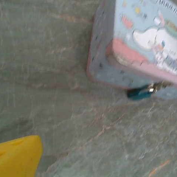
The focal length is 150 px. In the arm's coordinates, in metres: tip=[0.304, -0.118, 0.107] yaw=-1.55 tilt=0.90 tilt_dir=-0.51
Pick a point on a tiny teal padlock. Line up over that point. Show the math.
Tiny teal padlock: at (139, 93)
Where the gripper would land: (68, 138)
Gap right in the picture: about 0.092 m
Gap up in the picture: about 0.061 m
Picture right, in the arm's axes = (cos(yaw), sin(yaw)) = (cos(-1.55), sin(-1.55)) = (0.021, -1.000)
Picture up, in the arm's axes = (-sin(yaw), cos(yaw)) = (1.000, 0.021)
Move = gap right * picture right + gap up * picture up = 0.092 * (0.021, -1.000) + 0.061 * (1.000, 0.021) = (0.063, -0.091) m
Goal = tip + move = (0.304, -0.118) + (0.063, -0.091) = (0.367, -0.209) m
Length of the move = sqrt(0.063^2 + (-0.091)^2) = 0.111 m
Already lined up (within 0.02 m)? 0.111 >= 0.02, so no
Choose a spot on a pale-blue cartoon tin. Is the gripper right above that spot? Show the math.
Pale-blue cartoon tin: at (150, 48)
Where the gripper would land: (68, 138)
Gap right in the picture: about 0.064 m
Gap up in the picture: about 0.098 m
Picture right, in the arm's axes = (cos(yaw), sin(yaw)) = (cos(-1.55), sin(-1.55)) = (0.021, -1.000)
Picture up, in the arm's axes = (-sin(yaw), cos(yaw)) = (1.000, 0.021)
Move = gap right * picture right + gap up * picture up = 0.064 * (0.021, -1.000) + 0.098 * (1.000, 0.021) = (0.099, -0.062) m
Goal = tip + move = (0.304, -0.118) + (0.099, -0.062) = (0.403, -0.180) m
Length of the move = sqrt(0.099^2 + (-0.062)^2) = 0.117 m
Lined up (within 0.02 m)? 0.117 >= 0.02, so no
